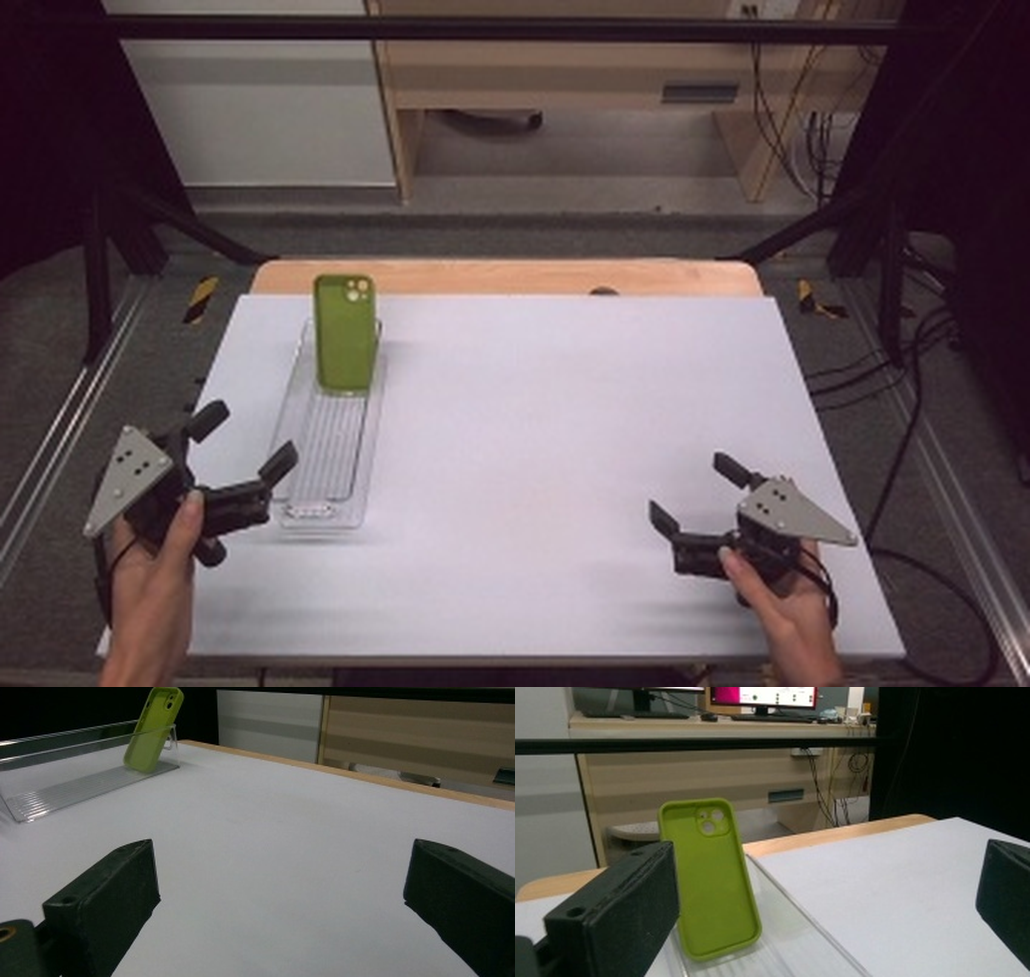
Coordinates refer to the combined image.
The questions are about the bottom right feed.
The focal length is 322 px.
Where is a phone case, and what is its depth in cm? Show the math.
Pixel: (709, 878)
Endpoints: (694, 800), (725, 953)
Size in the image = √((725 − 694)² + (953 − 800)²) = 156 px
Real size ≈ 15.3 cm
Distance from the camera = focal length × real size / size in the image = 322 × 15.3 / 156 = 31.6 cm
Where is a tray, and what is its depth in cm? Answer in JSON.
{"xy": [804, 967], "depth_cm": 29.5}
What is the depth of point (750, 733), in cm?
147.9
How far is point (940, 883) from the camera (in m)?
0.452
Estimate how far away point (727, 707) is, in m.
1.836
